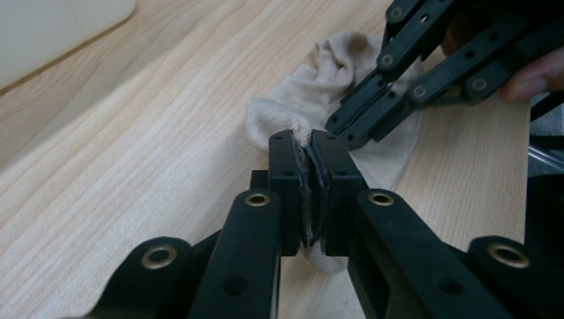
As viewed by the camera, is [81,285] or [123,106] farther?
[123,106]

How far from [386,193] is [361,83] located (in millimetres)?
85

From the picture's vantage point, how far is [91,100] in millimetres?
160

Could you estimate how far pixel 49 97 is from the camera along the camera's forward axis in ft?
0.513

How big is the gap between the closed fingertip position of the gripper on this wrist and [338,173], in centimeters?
2.9

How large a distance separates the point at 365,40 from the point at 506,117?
0.115m

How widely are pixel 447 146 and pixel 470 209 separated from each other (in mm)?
42

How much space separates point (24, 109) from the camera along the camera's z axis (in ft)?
0.493

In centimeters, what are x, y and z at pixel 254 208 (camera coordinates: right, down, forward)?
(-0.7, 1.2, 7.3)

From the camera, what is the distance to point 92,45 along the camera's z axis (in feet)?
0.596

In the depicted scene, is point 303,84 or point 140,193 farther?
point 303,84

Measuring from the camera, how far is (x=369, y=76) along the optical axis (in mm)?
146

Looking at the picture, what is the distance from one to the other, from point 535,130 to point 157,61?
4.593 feet

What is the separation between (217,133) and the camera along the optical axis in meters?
0.160

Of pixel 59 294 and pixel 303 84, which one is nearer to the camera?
pixel 59 294

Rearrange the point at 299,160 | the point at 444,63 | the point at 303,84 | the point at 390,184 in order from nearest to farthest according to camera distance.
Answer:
the point at 299,160, the point at 444,63, the point at 390,184, the point at 303,84

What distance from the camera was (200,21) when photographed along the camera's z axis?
21.1 centimetres

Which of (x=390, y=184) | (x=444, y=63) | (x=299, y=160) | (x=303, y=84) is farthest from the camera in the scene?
(x=303, y=84)

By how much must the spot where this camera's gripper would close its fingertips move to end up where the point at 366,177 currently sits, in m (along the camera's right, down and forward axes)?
(0.036, 0.008, 0.045)

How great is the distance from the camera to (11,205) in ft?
0.407

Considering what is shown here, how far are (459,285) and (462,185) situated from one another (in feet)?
0.450

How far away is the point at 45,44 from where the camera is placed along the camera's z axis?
0.158 metres

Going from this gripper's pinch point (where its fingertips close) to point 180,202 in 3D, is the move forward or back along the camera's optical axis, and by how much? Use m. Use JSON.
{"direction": "forward", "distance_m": 0.024}

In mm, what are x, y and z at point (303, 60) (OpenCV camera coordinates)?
(15, -70, 204)

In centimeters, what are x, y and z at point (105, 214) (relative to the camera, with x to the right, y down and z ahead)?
(-7.9, 2.4, 12.8)

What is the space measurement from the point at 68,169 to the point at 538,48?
8.17 inches

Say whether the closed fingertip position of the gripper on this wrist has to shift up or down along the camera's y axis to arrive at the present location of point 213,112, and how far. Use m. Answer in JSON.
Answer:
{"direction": "up", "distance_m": 0.029}
